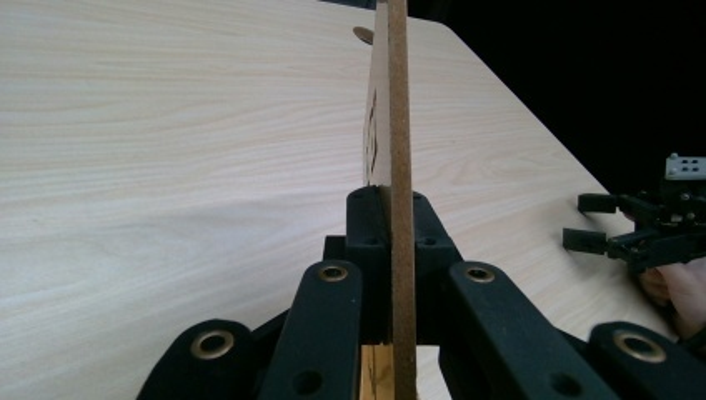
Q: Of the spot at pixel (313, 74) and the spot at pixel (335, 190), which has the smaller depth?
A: spot at pixel (335, 190)
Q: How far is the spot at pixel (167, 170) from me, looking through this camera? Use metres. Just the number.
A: 0.259
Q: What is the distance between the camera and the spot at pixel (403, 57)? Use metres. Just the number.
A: 0.081
